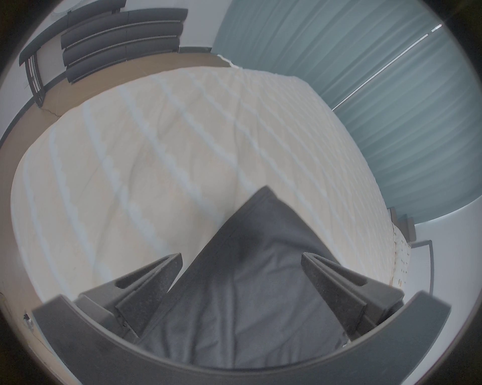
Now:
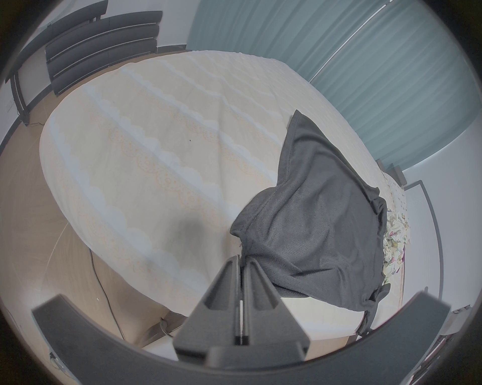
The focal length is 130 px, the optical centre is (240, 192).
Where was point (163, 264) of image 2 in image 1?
out of view
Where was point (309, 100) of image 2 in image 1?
[319, 144]
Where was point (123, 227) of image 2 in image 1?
out of view
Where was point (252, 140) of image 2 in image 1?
hidden
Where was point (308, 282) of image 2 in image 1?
out of view
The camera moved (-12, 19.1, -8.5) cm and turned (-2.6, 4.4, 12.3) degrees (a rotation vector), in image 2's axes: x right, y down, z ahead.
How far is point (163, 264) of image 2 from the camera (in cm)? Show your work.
Match in image 1: out of view, so can't triangulate
Depth by eye ≈ 9.1 cm
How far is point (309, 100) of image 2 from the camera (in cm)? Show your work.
Match in image 1: (319, 144)
Lens distortion: too large to triangulate
Depth by eye ≈ 46.4 cm
